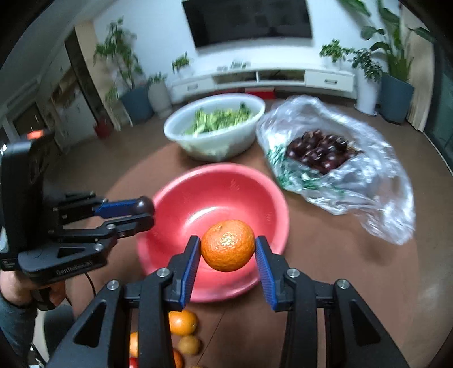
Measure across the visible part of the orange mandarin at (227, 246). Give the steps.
Real span ≈ 3.7 cm
Opposite edges: (227, 220), (228, 272)
Span in pixels = √((228 - 227)² + (272 - 220)²) = 52 px
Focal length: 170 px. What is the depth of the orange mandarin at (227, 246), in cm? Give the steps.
Depth = focal length × real span / span in pixels = 170 × 3.7 / 52 = 12.1 cm
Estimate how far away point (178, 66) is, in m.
1.504
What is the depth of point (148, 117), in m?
2.118
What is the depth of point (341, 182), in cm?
20.5
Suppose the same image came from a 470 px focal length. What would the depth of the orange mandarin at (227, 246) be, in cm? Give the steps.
Depth = focal length × real span / span in pixels = 470 × 3.7 / 52 = 33.4 cm
